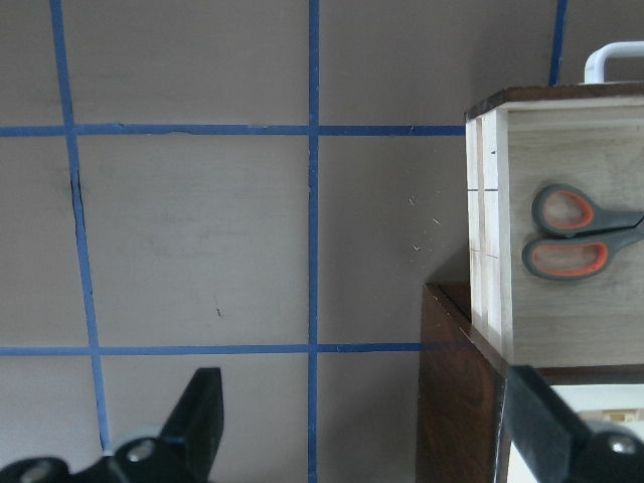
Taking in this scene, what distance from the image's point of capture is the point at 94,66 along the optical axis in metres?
0.46

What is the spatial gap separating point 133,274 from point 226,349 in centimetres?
12.9

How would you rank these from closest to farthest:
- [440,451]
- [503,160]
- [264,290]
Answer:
[503,160] → [440,451] → [264,290]

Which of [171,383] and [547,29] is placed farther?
[171,383]

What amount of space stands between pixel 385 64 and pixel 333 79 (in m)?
0.05

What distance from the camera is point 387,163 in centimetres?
48.3

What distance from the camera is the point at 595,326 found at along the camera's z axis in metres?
0.39

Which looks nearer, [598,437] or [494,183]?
[598,437]

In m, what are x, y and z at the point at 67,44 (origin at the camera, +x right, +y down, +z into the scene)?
(-0.254, -0.192, 0.455)

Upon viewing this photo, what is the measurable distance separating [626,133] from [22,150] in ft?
1.85

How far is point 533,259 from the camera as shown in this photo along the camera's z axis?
385 millimetres

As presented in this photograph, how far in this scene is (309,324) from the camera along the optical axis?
0.51 meters

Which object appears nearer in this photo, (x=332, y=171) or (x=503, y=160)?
(x=503, y=160)

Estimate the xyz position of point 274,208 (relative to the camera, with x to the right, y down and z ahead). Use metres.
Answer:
(-0.055, -0.033, 0.488)

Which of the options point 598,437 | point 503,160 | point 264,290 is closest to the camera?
point 598,437

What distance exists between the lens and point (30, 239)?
488 mm

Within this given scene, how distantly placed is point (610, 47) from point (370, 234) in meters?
0.28

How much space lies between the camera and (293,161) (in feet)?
1.57

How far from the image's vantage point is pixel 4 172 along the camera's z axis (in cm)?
47.8

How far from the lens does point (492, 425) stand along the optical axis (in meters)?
0.33

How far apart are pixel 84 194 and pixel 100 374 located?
0.655ft

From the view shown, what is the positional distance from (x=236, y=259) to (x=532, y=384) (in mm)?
397

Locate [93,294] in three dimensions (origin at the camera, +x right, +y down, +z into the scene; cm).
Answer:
(-25.0, 5.8, 49.9)
